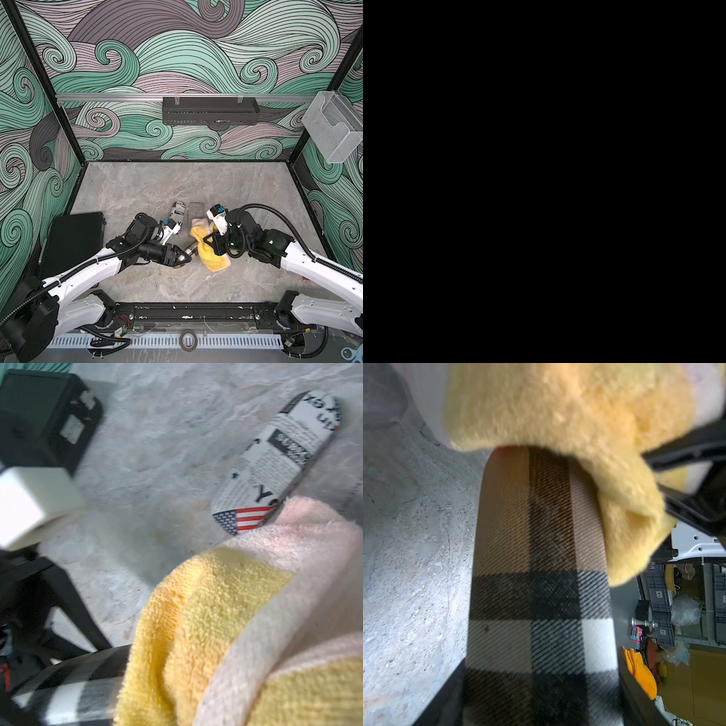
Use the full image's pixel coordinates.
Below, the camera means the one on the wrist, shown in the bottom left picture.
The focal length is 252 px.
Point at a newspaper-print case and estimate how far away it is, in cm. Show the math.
Pixel: (274, 468)
Opposite edges: (220, 527), (330, 395)
Apparent size = √((330 − 220)² + (527 − 395)²) = 172 px
Actual size ≈ 17.4 cm
Distance = focal length × actual size ÷ apparent size = 252 × 17.4 ÷ 172 = 25.5 cm
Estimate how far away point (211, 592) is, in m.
0.089
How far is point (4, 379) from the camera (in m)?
0.453
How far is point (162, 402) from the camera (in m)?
0.388
